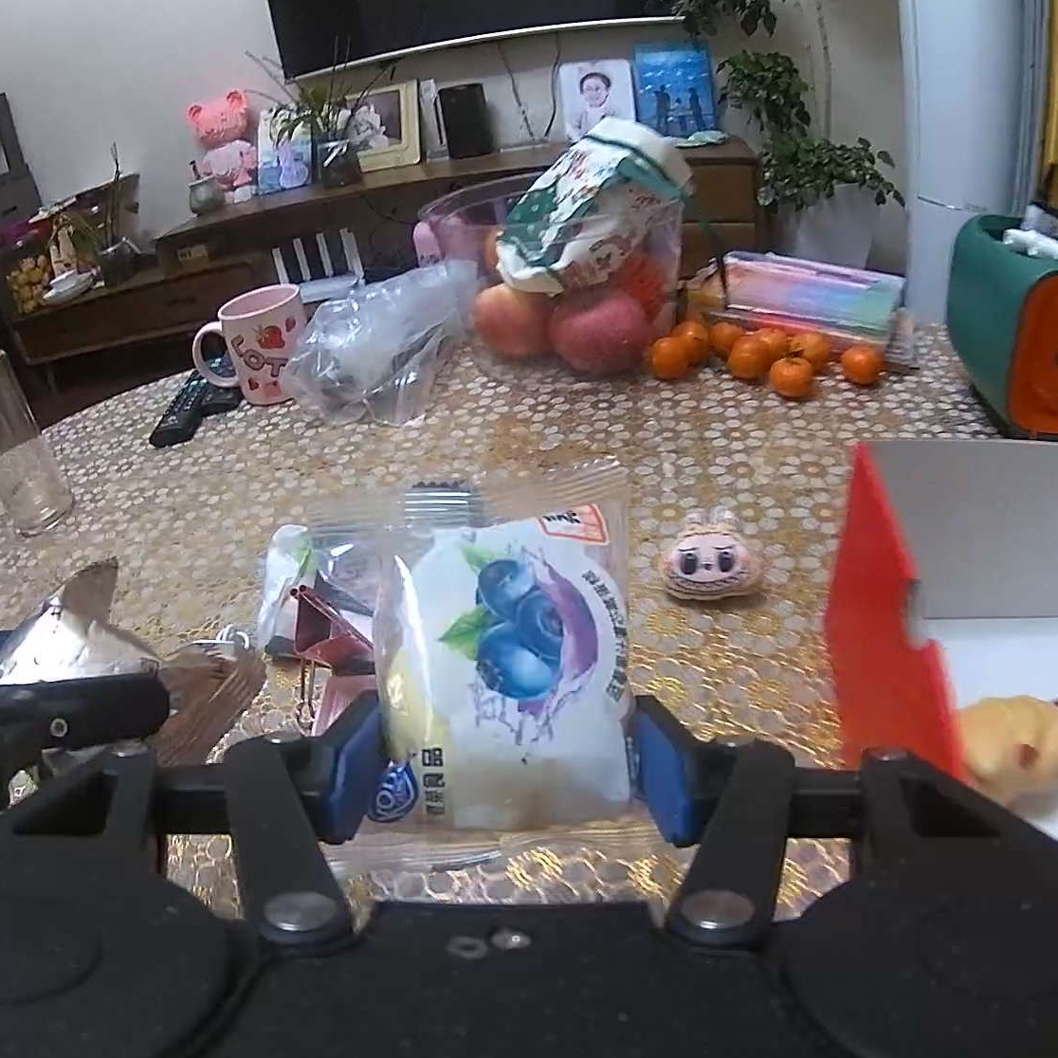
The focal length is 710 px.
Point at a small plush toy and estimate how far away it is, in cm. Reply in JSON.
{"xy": [708, 564], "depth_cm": 35.2}
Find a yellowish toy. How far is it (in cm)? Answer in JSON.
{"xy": [1019, 744], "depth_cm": 20.9}
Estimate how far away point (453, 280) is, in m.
0.603
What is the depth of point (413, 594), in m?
0.130
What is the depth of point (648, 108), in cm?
163.0
